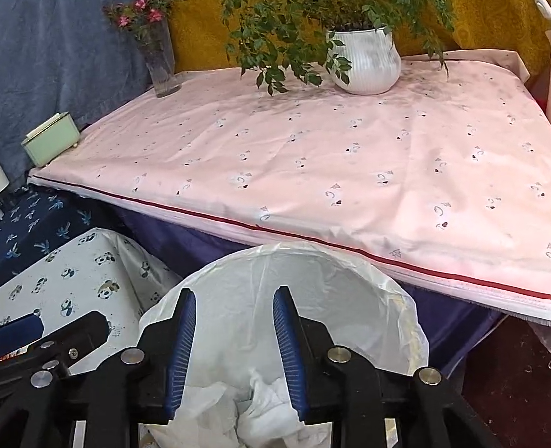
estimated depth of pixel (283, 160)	17.4 inches.
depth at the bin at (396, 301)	10.0 inches.
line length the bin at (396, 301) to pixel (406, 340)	1.5 inches.
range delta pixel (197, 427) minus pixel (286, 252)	-4.1 inches.
